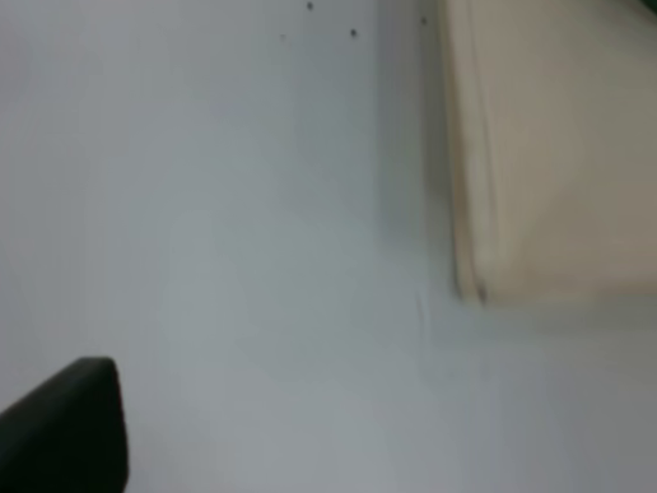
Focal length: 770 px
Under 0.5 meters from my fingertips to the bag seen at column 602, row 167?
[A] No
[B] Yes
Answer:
B
